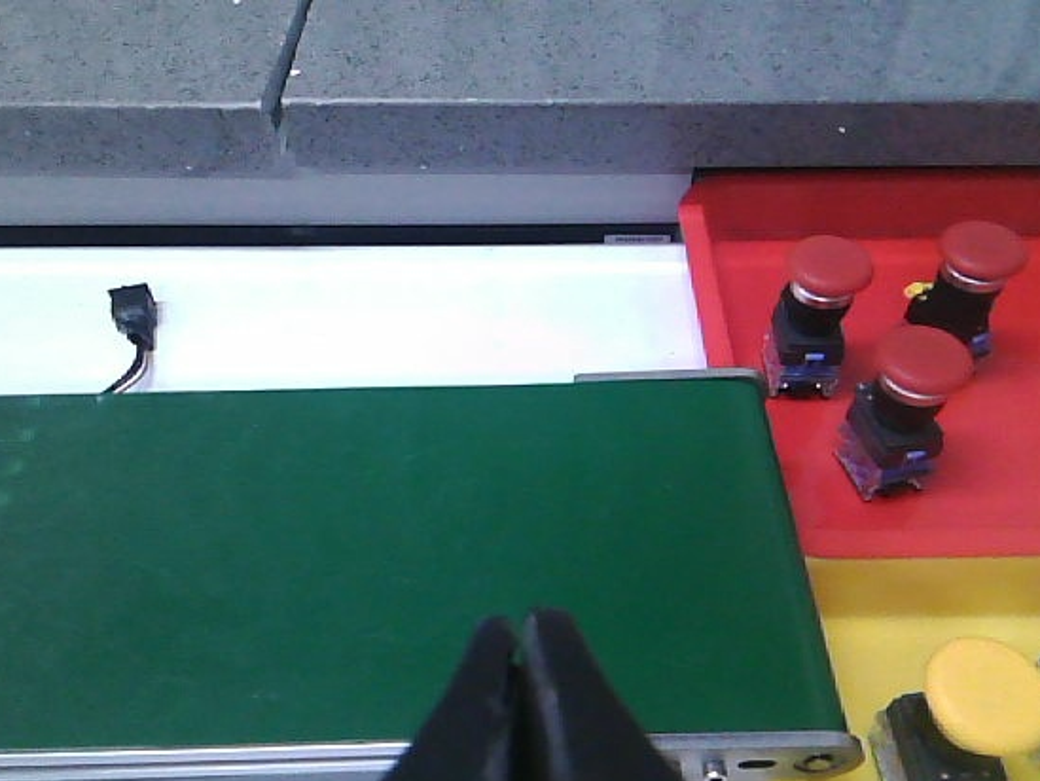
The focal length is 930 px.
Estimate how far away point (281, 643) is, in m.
0.31
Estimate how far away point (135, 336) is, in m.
0.49
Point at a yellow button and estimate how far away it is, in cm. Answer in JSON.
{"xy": [987, 692], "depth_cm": 28.6}
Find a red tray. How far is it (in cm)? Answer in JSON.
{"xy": [1029, 478], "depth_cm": 42.8}
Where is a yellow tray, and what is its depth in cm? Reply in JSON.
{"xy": [891, 611], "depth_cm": 38.4}
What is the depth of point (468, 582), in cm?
32.3
